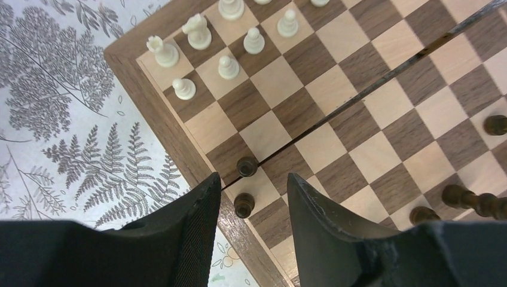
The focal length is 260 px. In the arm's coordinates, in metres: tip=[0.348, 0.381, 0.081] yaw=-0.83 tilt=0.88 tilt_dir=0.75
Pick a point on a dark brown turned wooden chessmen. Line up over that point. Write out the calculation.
Dark brown turned wooden chessmen: pixel (243, 200)
Spot straight below the gripper: (256, 171)
Gap right in the image ~ -0.009 m
Gap up in the image ~ -0.020 m
Image right, in the arm's axes = (cos(yaw), sin(yaw)) = (cos(-0.83), sin(-0.83)) = (0.675, -0.738)
Image up, in the arm's axes = (-sin(yaw), cos(yaw)) = (0.738, 0.675)
Move = gap right * image right + gap up * image up = -0.009 * (0.675, -0.738) + (-0.020) * (0.738, 0.675) = (-0.021, -0.007) m
Goal = tip + move = (0.348, 0.381) + (-0.021, -0.007) = (0.327, 0.374) m
Distance to move = sqrt((-0.021)**2 + (-0.007)**2) = 0.022 m
Lined up before the move (within 0.02 m)? 0.022 >= 0.02, so no
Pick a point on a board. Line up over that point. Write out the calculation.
Board: pixel (405, 144)
Spot straight below the gripper: (256, 171)
Gap right in the image ~ 0.115 m
Gap up in the image ~ 0.019 m
Image right, in the arm's axes = (cos(yaw), sin(yaw)) = (cos(-0.83), sin(-0.83)) = (0.675, -0.738)
Image up, in the arm's axes = (-sin(yaw), cos(yaw)) = (0.738, 0.675)
Move = gap right * image right + gap up * image up = 0.115 * (0.675, -0.738) + 0.019 * (0.738, 0.675) = (0.092, -0.072) m
Goal = tip + move = (0.348, 0.381) + (0.092, -0.072) = (0.440, 0.309) m
Distance to move = sqrt(0.092**2 + (-0.072)**2) = 0.117 m
Lined up before the move (within 0.02 m)? 0.117 >= 0.02, so no
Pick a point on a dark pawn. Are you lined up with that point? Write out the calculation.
Dark pawn: pixel (495, 122)
Spot straight below the gripper: (256, 171)
Gap right in the image ~ 0.177 m
Gap up in the image ~ 0.035 m
Image right, in the arm's axes = (cos(yaw), sin(yaw)) = (cos(-0.83), sin(-0.83)) = (0.675, -0.738)
Image up, in the arm's axes = (-sin(yaw), cos(yaw)) = (0.738, 0.675)
Move = gap right * image right + gap up * image up = 0.177 * (0.675, -0.738) + 0.035 * (0.738, 0.675) = (0.145, -0.107) m
Goal = tip + move = (0.348, 0.381) + (0.145, -0.107) = (0.493, 0.274) m
Distance to move = sqrt(0.145**2 + (-0.107)**2) = 0.180 m
Lined up (within 0.02 m)? 0.180 >= 0.02, so no
